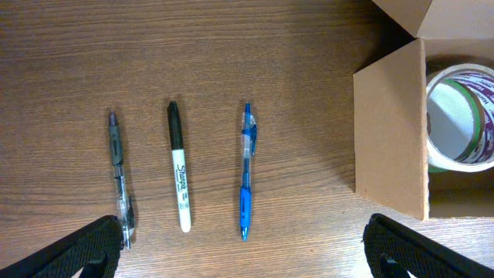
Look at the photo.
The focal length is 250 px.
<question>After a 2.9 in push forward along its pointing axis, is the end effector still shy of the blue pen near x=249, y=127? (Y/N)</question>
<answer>Y</answer>
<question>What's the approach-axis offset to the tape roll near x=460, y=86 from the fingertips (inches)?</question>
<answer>6</answer>
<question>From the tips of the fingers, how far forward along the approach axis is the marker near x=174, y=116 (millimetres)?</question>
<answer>172</answer>
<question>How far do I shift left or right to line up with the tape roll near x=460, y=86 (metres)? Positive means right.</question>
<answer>0.20</answer>
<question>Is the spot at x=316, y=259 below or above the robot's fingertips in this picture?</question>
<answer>below</answer>
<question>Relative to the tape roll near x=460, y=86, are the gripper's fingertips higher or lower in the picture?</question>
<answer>lower</answer>
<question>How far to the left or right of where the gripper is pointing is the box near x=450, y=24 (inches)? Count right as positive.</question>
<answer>6</answer>
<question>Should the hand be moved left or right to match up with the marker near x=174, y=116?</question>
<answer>left</answer>
